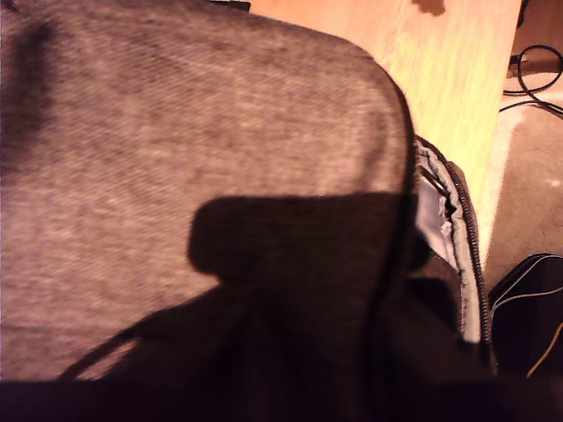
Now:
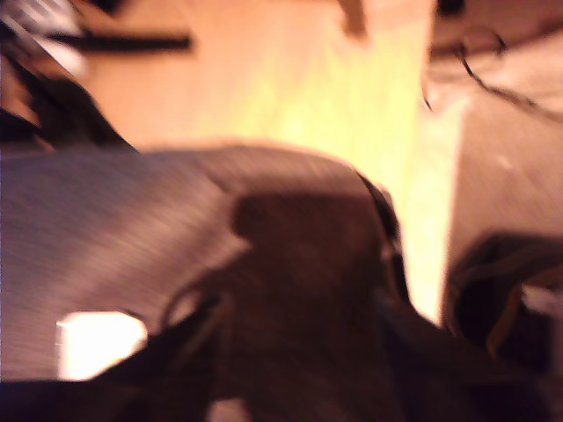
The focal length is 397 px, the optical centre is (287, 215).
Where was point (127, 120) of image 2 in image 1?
hidden
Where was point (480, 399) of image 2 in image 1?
on the gripper
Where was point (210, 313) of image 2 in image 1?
on the gripper
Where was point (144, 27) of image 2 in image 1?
out of view
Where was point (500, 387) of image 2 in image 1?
on the gripper
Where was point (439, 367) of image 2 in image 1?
on the gripper
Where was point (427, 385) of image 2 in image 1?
on the gripper
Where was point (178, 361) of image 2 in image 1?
on the gripper
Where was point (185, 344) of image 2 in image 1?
on the gripper
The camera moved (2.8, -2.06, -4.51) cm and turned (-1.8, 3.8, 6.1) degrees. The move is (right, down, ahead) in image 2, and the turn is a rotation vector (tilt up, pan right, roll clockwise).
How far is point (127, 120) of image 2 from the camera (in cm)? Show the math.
Match in image 1: hidden, so can't triangulate
Depth by eye ≈ 46.2 cm
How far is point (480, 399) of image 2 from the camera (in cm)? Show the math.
Match in image 1: it moves with the camera, so can't triangulate
Depth by eye ≈ 7.2 cm
